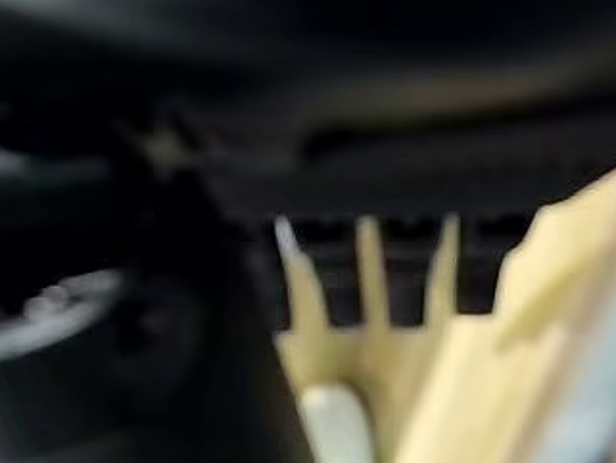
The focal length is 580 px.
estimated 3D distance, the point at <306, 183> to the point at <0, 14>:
30 millimetres
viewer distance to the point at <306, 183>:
68 millimetres
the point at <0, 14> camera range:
52 millimetres
